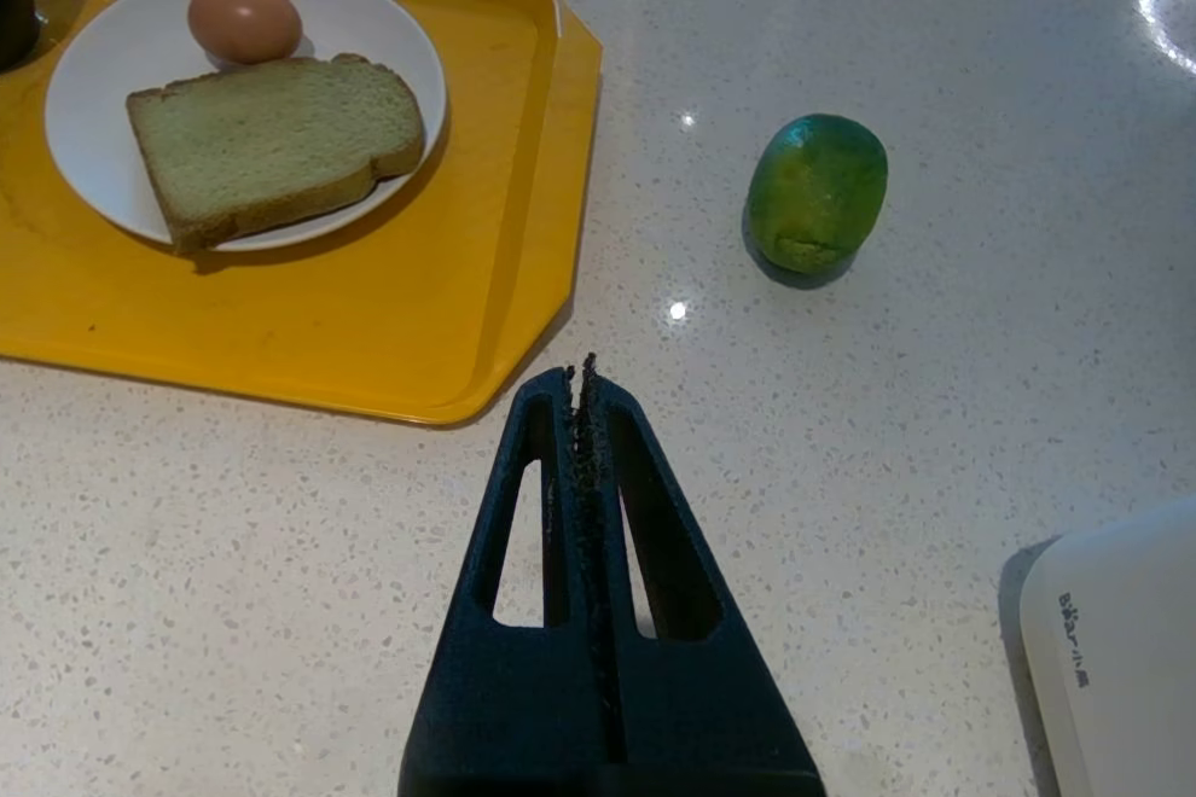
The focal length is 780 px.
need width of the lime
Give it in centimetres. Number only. 5.7
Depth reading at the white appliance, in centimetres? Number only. 23.7
